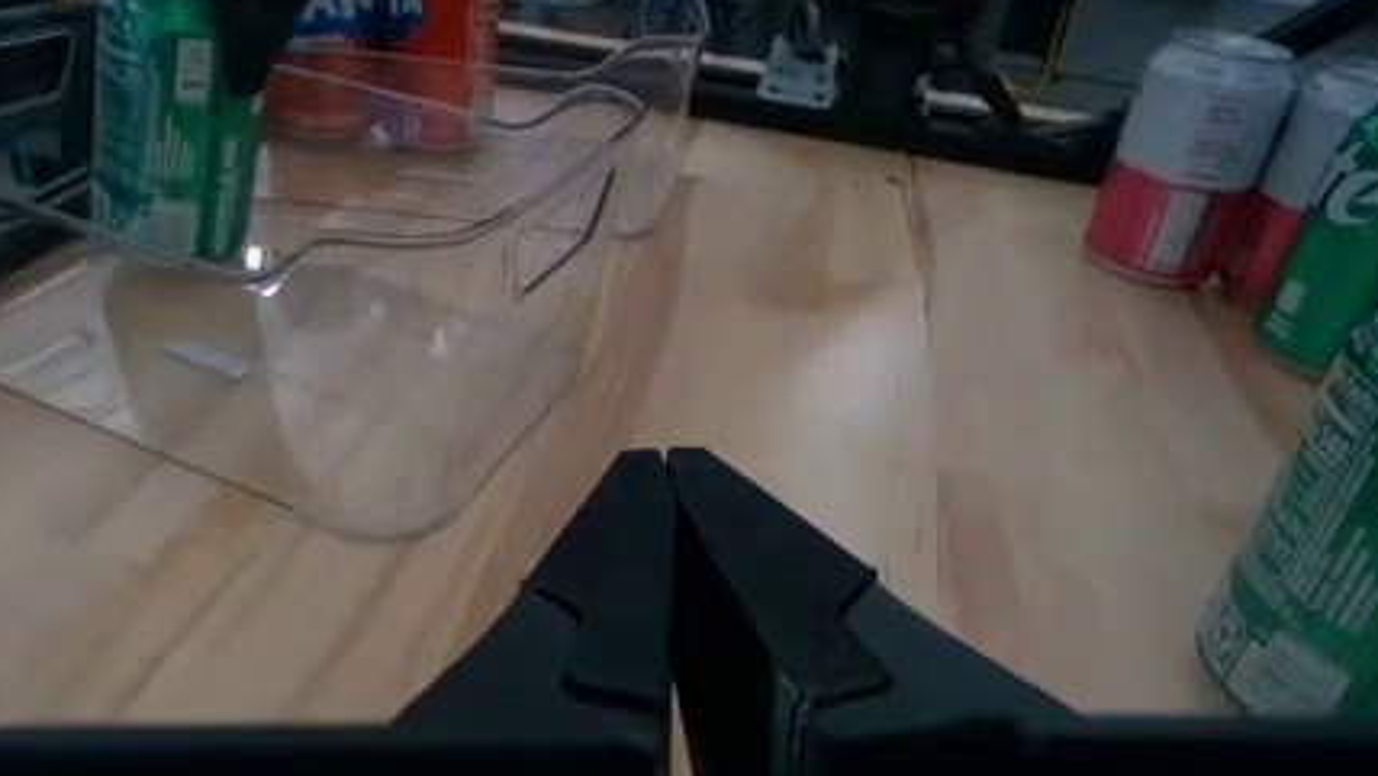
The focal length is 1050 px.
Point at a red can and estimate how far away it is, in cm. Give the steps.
Position in the image: (445, 17)
Edge pixels: (390, 29), (496, 37)
Size in pixels = sqrt((496 - 390)^2 + (37 - 29)^2) = 106 px
Real size: about 6.0 cm
Depth = focal length * real size / size in pixels = 1050 * 6.0 / 106 = 59.4 cm
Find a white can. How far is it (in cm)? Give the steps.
Position in the image: (1218, 72)
Edge pixels: (1181, 183), (1237, 33)
Size in pixels = sqrt((1237 - 1181)^2 + (183 - 33)^2) = 160 px
Real size: about 7.7 cm
Depth = focal length * real size / size in pixels = 1050 * 7.7 / 160 = 50.5 cm
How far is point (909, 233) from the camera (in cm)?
58.5
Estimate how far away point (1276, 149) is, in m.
0.511
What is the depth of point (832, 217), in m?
0.593
